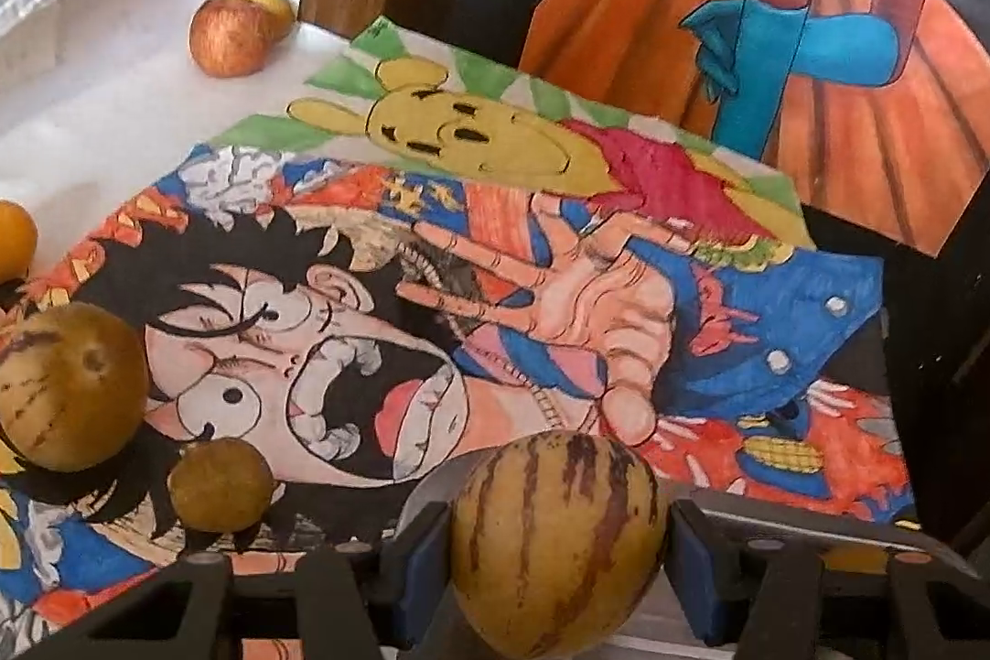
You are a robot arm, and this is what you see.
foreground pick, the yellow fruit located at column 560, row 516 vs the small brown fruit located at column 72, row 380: the yellow fruit
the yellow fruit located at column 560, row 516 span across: 0.041m
